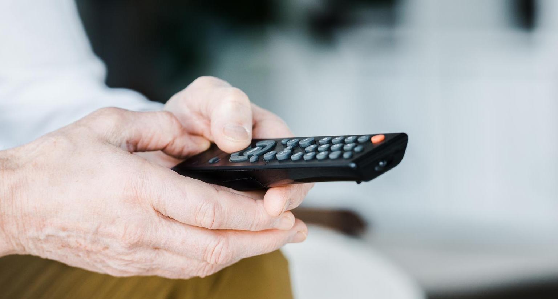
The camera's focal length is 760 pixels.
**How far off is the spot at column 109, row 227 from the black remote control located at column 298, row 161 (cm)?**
They're about 12.0cm apart.

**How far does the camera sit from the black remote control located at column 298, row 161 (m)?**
Estimated at 0.423m.

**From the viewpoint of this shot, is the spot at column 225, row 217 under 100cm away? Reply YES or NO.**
YES

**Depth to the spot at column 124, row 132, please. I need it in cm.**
Maybe 48.2cm.

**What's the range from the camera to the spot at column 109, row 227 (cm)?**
I'd say 44.9cm.

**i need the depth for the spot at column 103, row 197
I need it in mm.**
Around 445mm.

